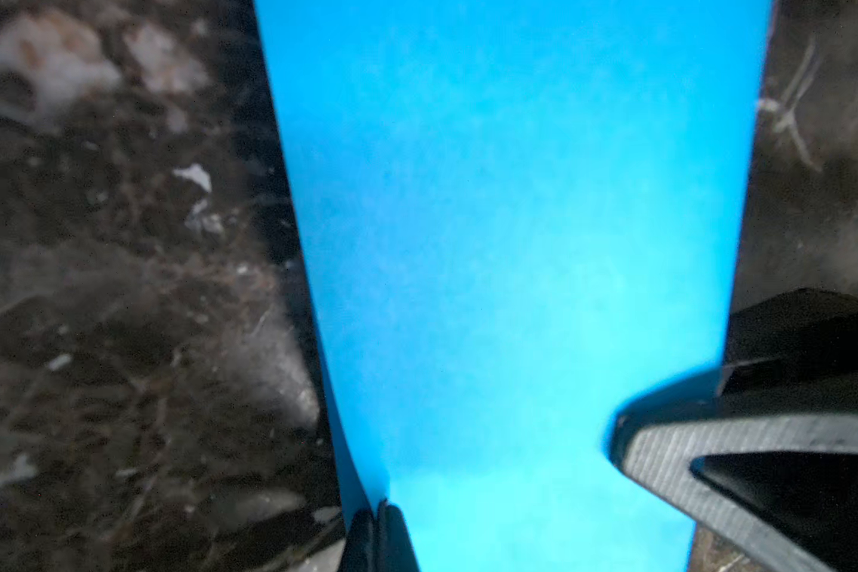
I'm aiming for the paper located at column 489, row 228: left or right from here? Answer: right
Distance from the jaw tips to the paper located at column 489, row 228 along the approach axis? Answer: 1.6 centimeters
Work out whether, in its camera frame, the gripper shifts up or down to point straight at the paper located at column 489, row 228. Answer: up
